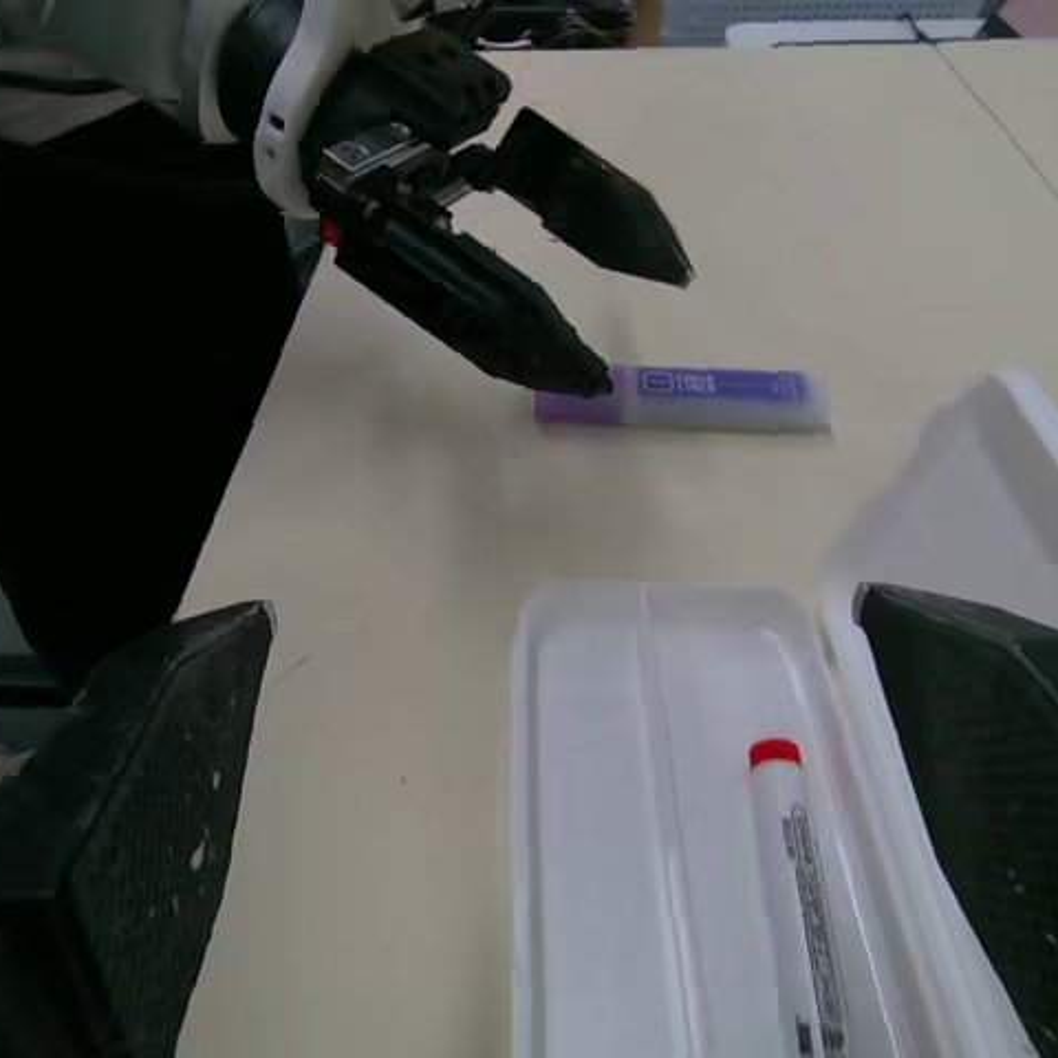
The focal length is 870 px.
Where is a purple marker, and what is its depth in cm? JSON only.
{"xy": [664, 397], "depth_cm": 33.3}
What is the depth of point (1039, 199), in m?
0.46
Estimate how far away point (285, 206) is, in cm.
24.4
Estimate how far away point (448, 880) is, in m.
0.22
